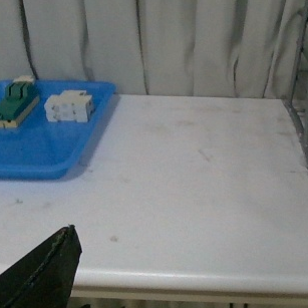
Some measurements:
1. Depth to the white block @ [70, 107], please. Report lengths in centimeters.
70.0
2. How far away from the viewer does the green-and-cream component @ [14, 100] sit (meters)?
0.737
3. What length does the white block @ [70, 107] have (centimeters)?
8.7
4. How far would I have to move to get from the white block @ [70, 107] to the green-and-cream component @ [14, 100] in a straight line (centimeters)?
12.3
